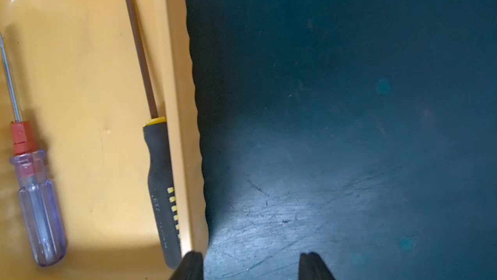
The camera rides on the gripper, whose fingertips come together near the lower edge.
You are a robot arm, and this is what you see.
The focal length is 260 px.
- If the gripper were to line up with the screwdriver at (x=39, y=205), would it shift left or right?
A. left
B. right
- A.
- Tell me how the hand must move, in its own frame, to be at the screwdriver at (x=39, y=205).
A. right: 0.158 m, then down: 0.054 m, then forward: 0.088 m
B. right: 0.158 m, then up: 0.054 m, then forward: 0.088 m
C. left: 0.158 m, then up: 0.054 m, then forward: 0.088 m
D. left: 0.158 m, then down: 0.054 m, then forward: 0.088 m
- D.
